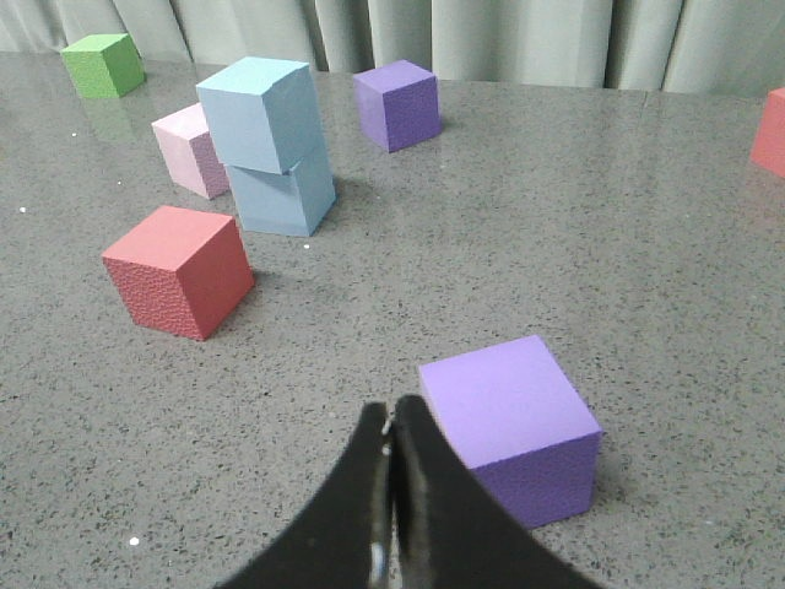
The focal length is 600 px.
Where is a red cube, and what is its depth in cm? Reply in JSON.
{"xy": [178, 269], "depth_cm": 36.7}
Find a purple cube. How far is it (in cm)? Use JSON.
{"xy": [503, 401], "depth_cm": 26.3}
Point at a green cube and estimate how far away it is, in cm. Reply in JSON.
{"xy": [102, 61], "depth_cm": 74.0}
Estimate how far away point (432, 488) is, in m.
0.082
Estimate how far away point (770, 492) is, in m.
0.282
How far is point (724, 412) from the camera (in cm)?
31.9
